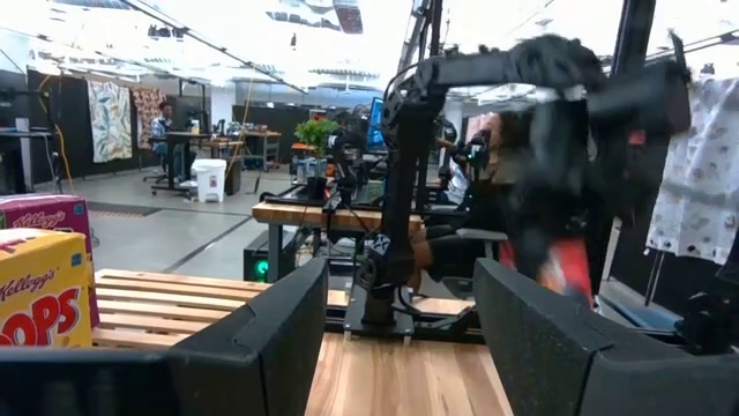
1. Question for the scene: gripper goes 50 centimetres ahead in its facing direction — is the magenta Raisin Bran cereal box at (x=54, y=213) still beyond it? Write 1 for yes and 0 for no.
0
2. Give the horizontal offset in the image from the fingertips to the yellow box at (x=44, y=264). Give it in cm. Use signs: + is right.
-19.2
3. Is the target, the magenta Raisin Bran cereal box at (x=54, y=213), left or right of where the fingers are?
left
4. What forward advance puts the fingertips level with the yellow box at (x=44, y=264), in cm?
8.6
